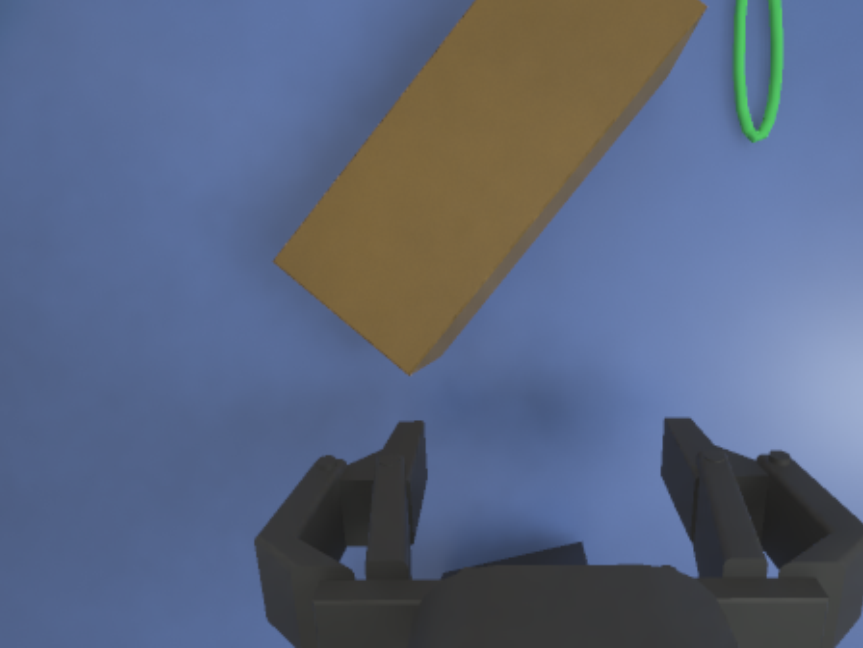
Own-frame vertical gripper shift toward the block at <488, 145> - up
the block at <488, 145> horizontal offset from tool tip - left by 1.6 centimeters
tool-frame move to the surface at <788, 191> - right by 8.4 centimeters / up by 6.3 centimeters / forward by 5.9 centimeters
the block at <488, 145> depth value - 16.6 centimeters
